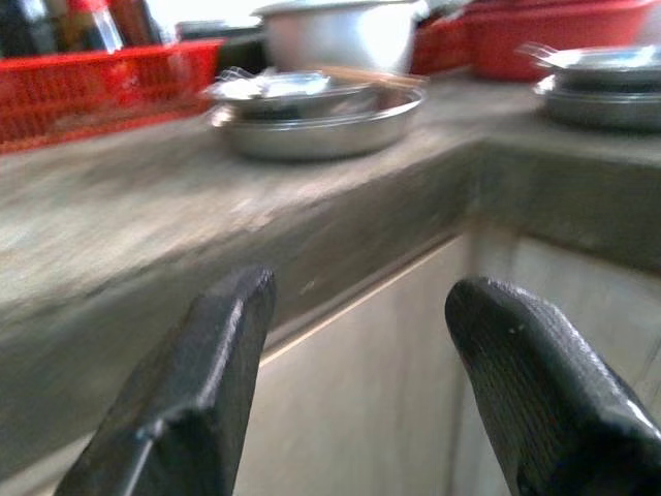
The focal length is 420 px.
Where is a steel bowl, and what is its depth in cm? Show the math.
Pixel: (349, 33)
Opposite edges: (266, 36), (412, 36)
Span in pixels = 412 - 266 = 146 px
True span ≈ 19.2 cm
Depth = focal length * true span / span in pixels = 420 * 19.2 / 146 = 55.2 cm
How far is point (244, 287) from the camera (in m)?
0.084
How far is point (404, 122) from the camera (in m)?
0.342
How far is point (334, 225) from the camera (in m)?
0.275
